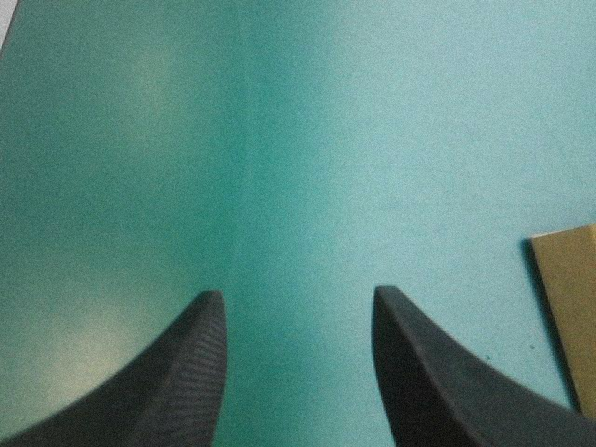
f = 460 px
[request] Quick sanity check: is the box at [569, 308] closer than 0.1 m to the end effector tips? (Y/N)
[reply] N.
